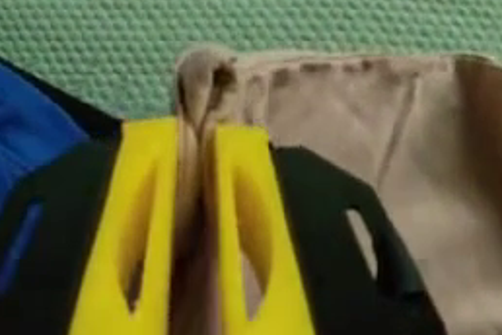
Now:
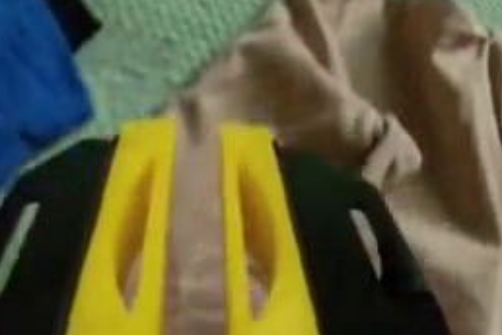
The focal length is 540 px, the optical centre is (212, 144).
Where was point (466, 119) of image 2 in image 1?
out of view
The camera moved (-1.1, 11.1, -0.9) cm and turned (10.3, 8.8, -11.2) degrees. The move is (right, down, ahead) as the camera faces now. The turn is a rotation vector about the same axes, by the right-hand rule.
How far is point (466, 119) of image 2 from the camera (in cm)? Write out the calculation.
In image 1: out of view, so can't triangulate
Depth: about 25.8 cm
